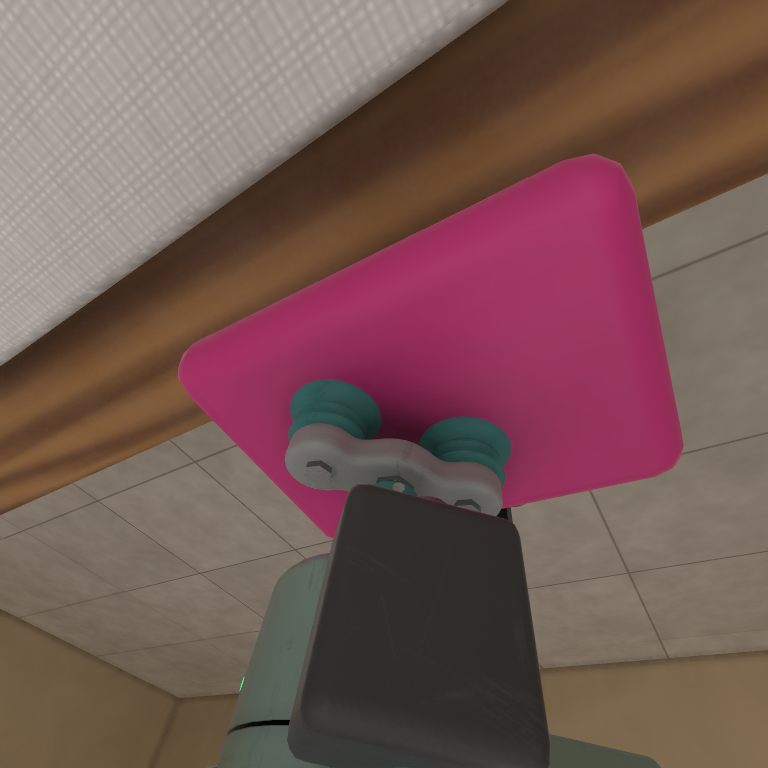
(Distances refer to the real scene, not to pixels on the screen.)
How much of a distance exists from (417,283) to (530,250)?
0.030 metres

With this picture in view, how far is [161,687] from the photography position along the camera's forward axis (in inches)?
129.99

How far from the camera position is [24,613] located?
2.688 meters

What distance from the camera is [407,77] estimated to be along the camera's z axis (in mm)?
219

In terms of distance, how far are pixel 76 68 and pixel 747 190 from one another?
3.573 ft

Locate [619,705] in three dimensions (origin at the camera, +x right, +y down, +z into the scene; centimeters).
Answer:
(110.3, 150.6, 200.6)

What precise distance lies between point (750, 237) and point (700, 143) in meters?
0.908

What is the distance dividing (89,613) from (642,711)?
300.2cm

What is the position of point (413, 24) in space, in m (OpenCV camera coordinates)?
(0.012, -0.141, 0.168)

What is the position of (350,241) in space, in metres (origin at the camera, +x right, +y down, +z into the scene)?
(-0.021, -0.091, 0.275)

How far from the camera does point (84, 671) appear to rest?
2947 millimetres

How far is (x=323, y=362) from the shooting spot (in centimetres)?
13.8

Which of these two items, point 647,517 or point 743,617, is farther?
point 743,617

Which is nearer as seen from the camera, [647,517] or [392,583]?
[392,583]

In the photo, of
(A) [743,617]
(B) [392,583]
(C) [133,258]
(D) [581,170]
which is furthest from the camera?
(A) [743,617]

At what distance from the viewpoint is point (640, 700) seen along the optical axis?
198.0 cm

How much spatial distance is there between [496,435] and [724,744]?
255.2 centimetres

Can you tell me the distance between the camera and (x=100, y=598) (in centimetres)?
240.5

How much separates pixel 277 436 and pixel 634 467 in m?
0.129

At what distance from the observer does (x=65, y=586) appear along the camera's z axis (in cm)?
236.2

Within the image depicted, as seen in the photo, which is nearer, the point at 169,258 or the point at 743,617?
the point at 169,258

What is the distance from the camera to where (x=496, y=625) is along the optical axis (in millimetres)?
61

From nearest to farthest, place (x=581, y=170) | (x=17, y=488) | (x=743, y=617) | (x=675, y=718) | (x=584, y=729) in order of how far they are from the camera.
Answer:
(x=581, y=170) < (x=17, y=488) < (x=743, y=617) < (x=675, y=718) < (x=584, y=729)
